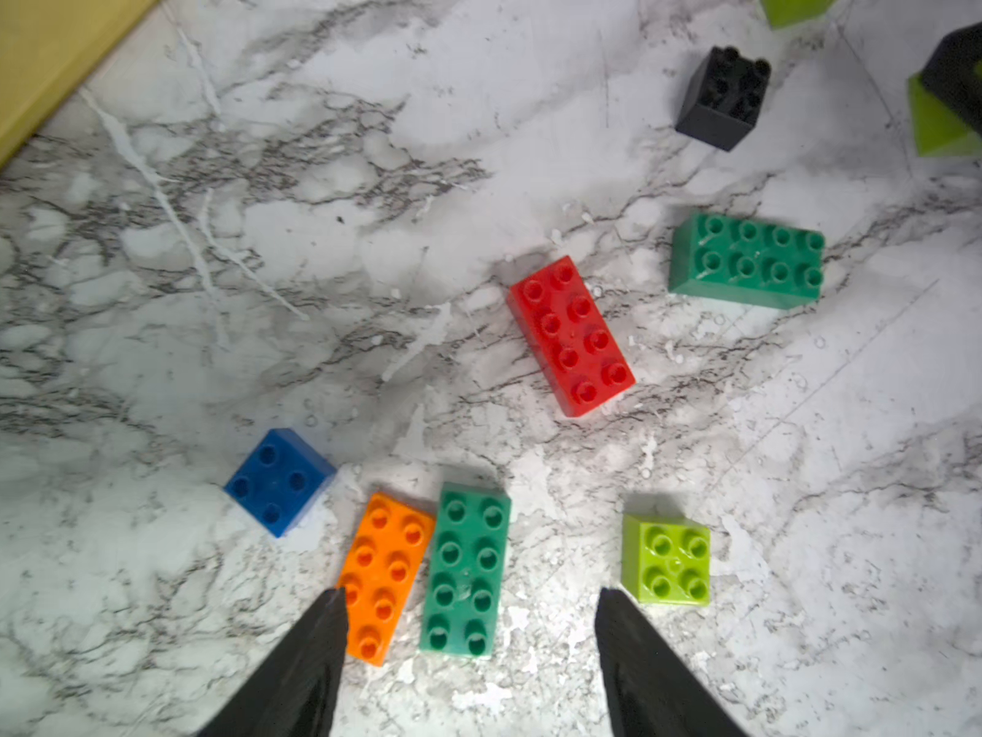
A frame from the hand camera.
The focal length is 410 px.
Scanning the photo from left to right, which object comes up first: the lime brick located at (666, 546) or the orange brick located at (388, 551)?
(A) the orange brick
(B) the lime brick
-> (A) the orange brick
If the image were spun half a turn in its own plane, would the orange brick located at (388, 551) lie to the right or left of the lime brick located at (666, 546)?
(A) right
(B) left
-> (A) right
